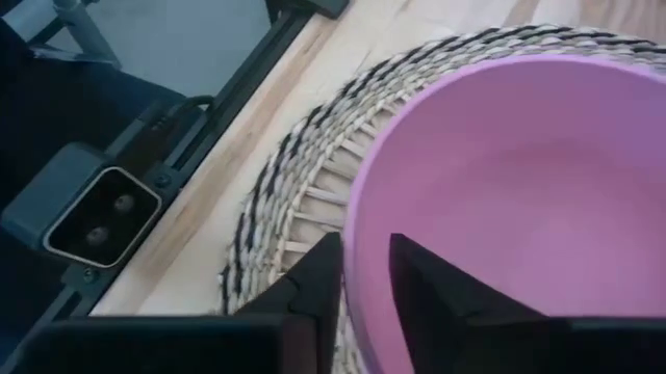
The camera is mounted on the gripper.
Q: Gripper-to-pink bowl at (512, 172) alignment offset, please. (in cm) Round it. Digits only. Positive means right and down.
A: [7, -1]
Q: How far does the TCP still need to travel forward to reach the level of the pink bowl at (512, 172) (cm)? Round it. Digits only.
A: 4
